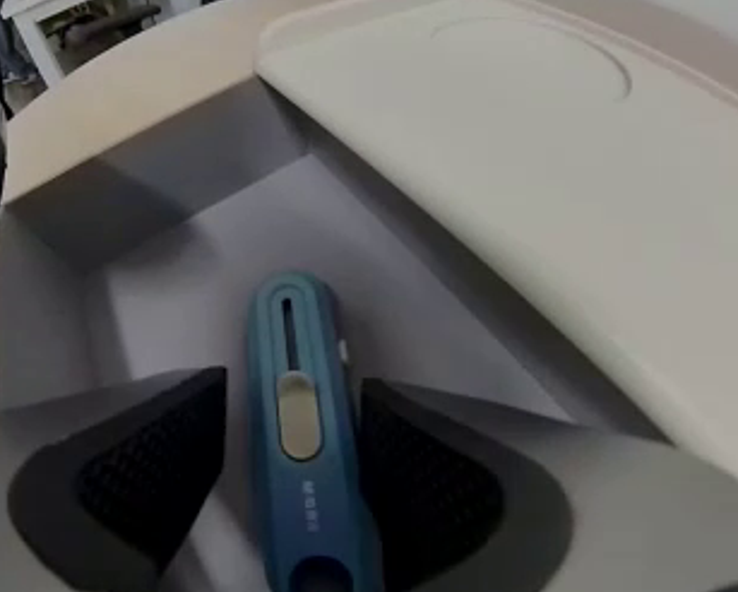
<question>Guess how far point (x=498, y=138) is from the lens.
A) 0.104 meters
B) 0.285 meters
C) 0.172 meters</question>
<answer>A</answer>
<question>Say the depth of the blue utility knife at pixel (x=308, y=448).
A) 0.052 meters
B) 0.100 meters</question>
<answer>B</answer>
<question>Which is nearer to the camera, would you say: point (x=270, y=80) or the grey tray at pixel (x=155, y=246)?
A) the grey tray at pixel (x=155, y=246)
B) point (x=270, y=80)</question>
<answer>B</answer>
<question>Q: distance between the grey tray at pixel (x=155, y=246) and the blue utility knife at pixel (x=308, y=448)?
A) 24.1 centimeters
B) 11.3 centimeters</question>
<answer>B</answer>
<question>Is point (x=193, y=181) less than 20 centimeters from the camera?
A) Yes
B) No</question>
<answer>A</answer>
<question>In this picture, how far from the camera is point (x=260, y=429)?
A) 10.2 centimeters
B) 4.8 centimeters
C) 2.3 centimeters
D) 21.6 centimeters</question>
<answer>A</answer>
